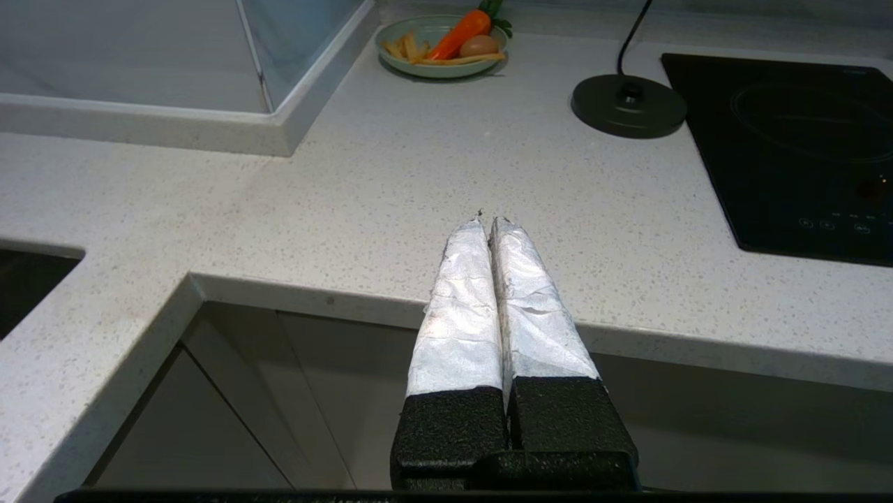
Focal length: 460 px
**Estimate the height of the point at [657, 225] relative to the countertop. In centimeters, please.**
0 cm

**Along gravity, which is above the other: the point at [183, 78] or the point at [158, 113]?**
The point at [183, 78]

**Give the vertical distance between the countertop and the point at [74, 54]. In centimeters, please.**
10 cm

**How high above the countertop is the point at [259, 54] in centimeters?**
11 cm

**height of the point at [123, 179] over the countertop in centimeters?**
0 cm

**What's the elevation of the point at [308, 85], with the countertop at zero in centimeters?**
4 cm

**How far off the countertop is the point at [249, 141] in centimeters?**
2 cm

